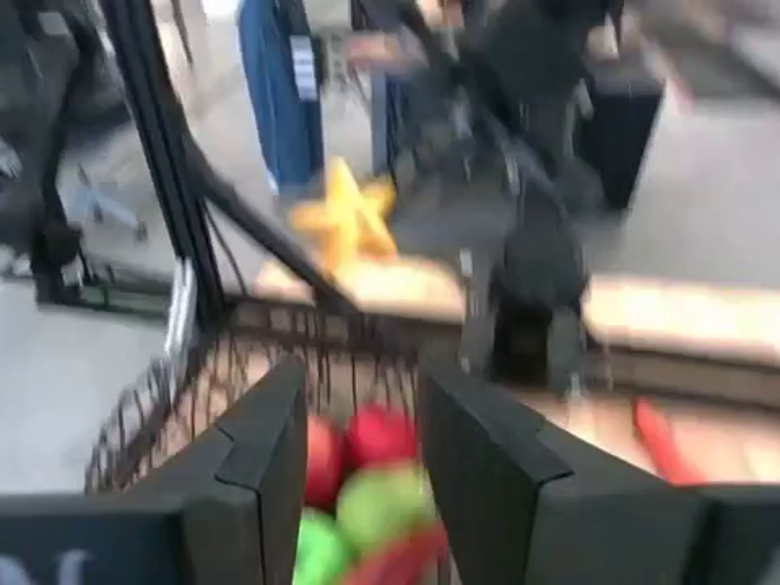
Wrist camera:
1. Along the approach axis only, how far from the fingertips to the fruit near <385, 504>? [centimetres]
20.2
2. In the gripper's camera frame: up or down to point at the fruit near <385, 504>?
down
3. Compute the lateral displacement of the fruit near <385, 504> from the center of the fingertips. [centimetres] Count left as positive.
-3.7
